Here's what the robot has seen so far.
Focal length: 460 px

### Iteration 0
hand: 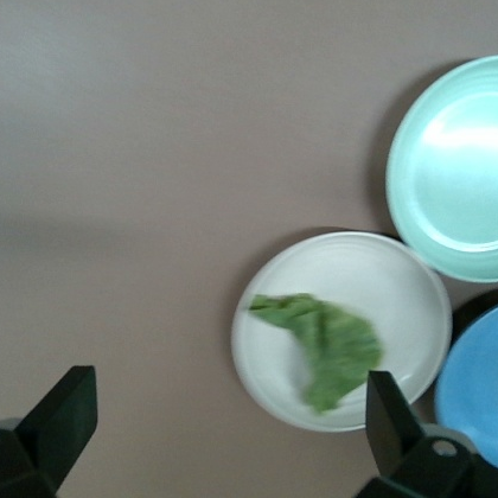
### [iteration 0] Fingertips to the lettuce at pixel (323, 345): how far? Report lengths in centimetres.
28.0 cm.


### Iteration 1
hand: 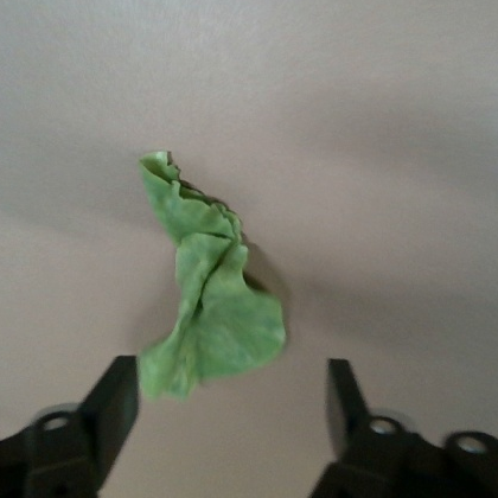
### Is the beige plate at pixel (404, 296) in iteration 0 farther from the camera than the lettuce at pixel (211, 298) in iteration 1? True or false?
True.

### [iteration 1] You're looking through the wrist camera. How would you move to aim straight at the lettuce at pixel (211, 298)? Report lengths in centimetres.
Left by 1.9 cm, up by 0.6 cm.

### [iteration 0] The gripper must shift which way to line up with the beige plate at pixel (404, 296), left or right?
Right.

